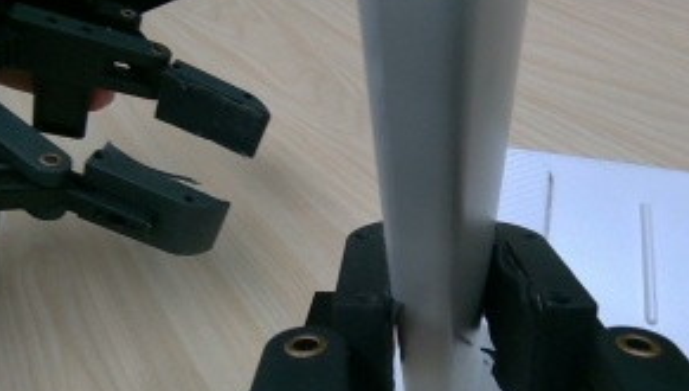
the point at (x=76, y=186) observed depth	0.153m.
line length the point at (x=268, y=145) to the post @ (x=443, y=148)	0.231m.
straight-line distance the point at (x=396, y=216) to the point at (x=76, y=186)	0.117m.
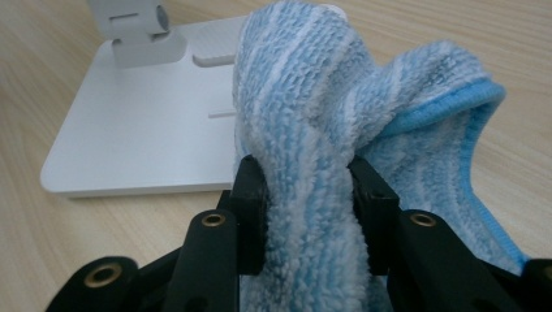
the blue-and-white striped terry cloth @ (x=313, y=129) observed depth	0.077m.
line length the point at (x=93, y=34) to the blue-and-white striped terry cloth @ (x=313, y=129)	0.244m.
straight-line distance the point at (x=522, y=128) to the point at (x=245, y=271)	0.146m.
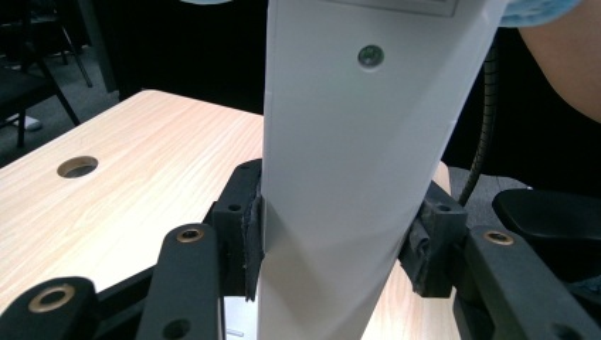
the post @ (x=346, y=176) observed depth	0.076m.
line length the post @ (x=346, y=176) to the point at (x=153, y=155)	0.450m.
straight-line distance the point at (x=108, y=233) to the point at (x=441, y=254)	0.371m.
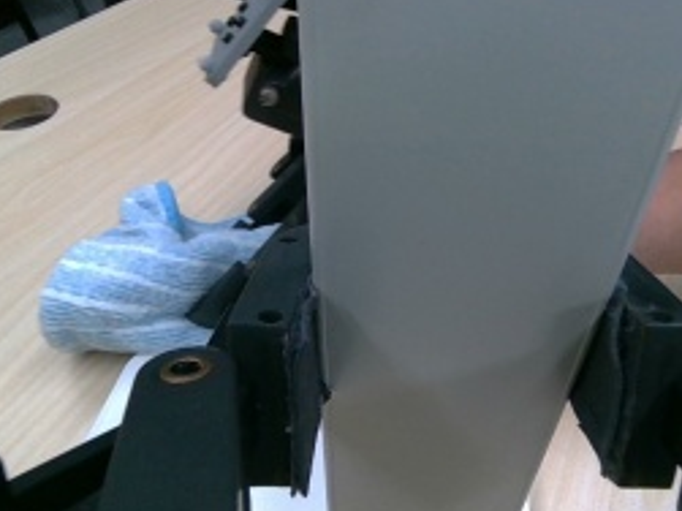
the point at (x=474, y=284) observed depth	0.080m.
line length the post @ (x=468, y=245) to the point at (x=542, y=142)	0.017m.
straight-line distance the point at (x=389, y=392) to the cloth @ (x=142, y=275)	0.180m.
